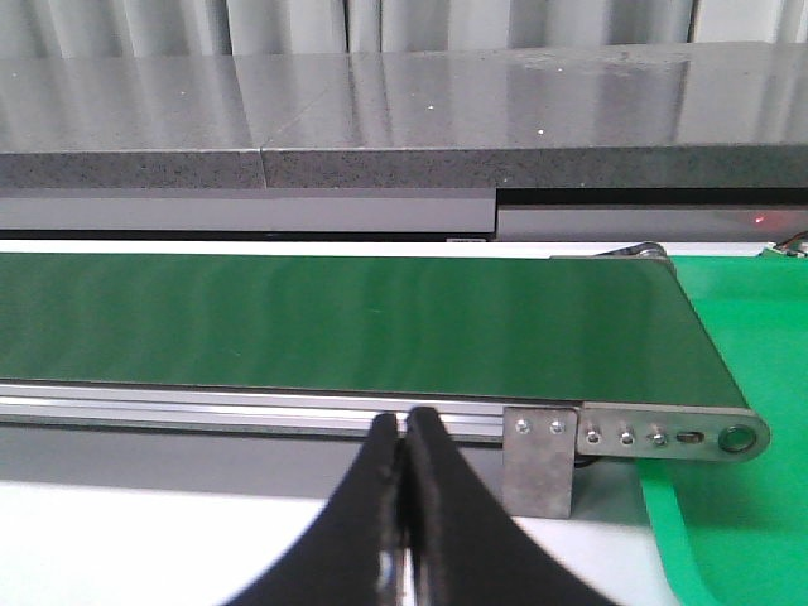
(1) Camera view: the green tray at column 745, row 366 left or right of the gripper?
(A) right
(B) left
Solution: A
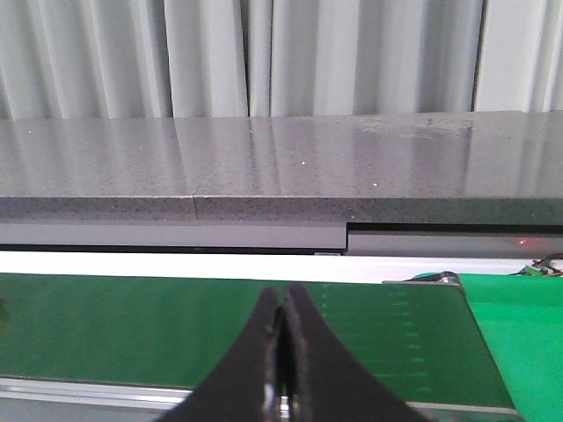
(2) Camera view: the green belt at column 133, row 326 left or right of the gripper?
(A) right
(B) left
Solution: B
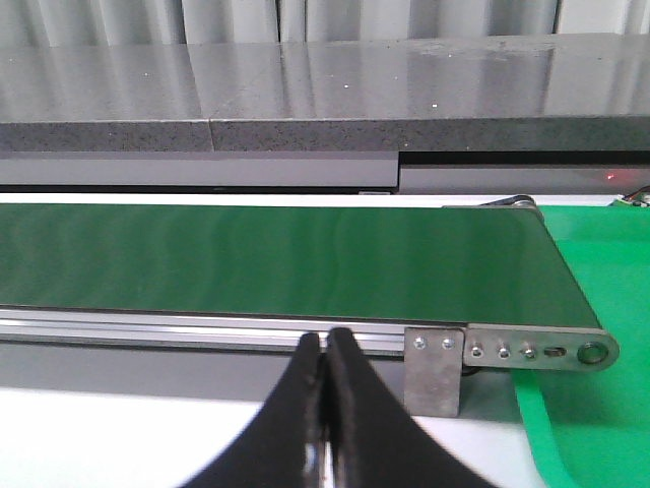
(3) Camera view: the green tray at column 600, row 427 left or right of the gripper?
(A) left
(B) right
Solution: B
